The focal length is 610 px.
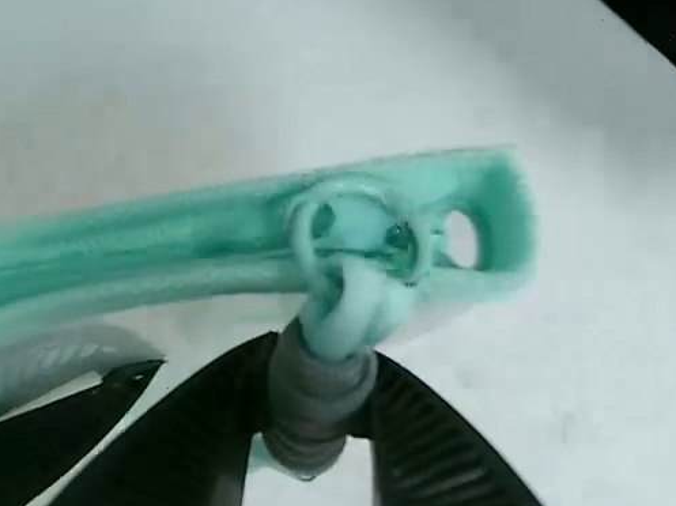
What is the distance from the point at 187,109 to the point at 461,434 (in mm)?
275

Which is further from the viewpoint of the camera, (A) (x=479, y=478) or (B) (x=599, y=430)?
(B) (x=599, y=430)

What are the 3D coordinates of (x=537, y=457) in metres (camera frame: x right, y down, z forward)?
(0.103, 0.105, 0.315)

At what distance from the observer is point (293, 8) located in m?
0.363

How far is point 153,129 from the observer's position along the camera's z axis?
0.325 metres

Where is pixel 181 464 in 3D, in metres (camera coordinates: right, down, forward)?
(-0.023, 0.032, 0.091)

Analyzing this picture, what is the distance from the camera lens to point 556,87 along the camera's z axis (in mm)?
383

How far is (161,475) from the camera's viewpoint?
8.9cm

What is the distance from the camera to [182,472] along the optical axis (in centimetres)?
9.0

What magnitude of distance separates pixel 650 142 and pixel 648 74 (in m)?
0.049

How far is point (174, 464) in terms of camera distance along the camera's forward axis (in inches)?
3.60

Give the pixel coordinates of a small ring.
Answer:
[355, 237]

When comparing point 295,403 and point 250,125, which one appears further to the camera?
point 250,125

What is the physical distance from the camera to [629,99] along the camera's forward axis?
391 mm

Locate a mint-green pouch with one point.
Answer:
(159, 259)

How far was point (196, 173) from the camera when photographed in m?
0.321

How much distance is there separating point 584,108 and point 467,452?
0.337 meters

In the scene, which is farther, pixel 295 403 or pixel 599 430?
pixel 599 430

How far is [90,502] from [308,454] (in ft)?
0.163
